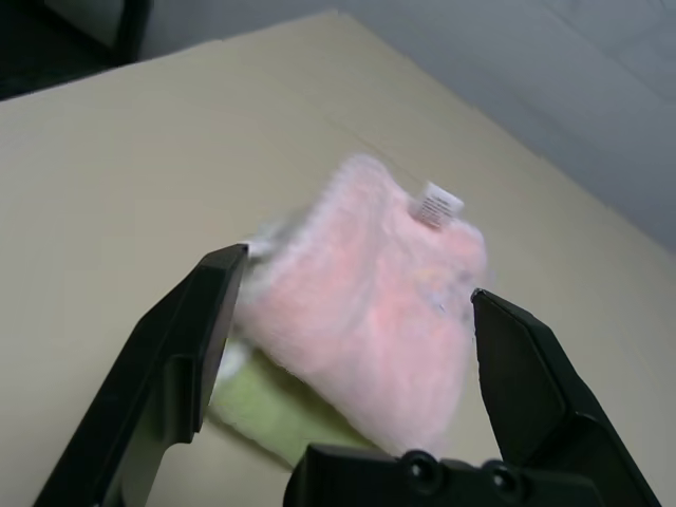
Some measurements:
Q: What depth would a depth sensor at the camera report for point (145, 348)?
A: ~3.1 in
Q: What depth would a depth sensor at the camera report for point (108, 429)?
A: ~2.5 in
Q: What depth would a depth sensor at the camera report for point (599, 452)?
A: ~3.0 in
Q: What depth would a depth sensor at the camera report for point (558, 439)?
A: ~3.3 in
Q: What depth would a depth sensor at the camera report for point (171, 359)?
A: ~3.0 in
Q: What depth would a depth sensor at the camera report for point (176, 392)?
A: ~3.2 in
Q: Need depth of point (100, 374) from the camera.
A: ~6.7 in
